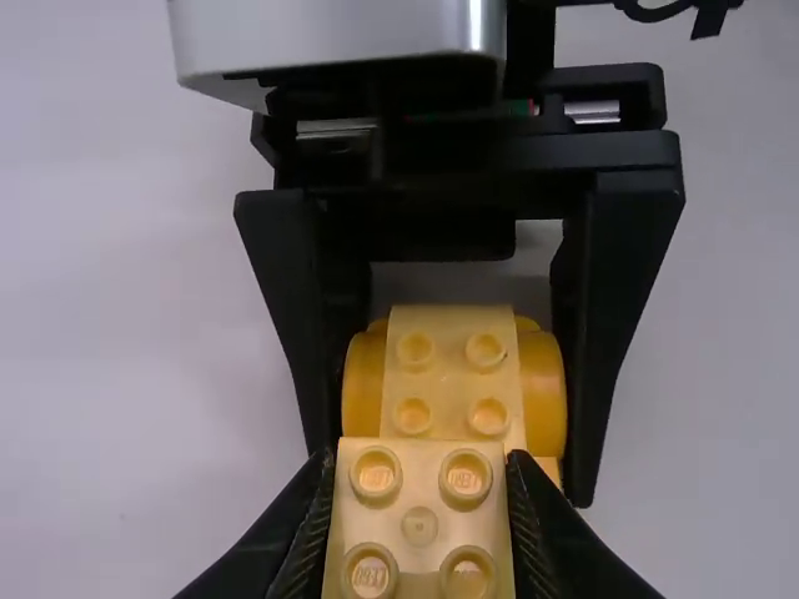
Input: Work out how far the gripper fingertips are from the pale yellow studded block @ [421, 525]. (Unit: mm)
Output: I'd put it at 10 mm.
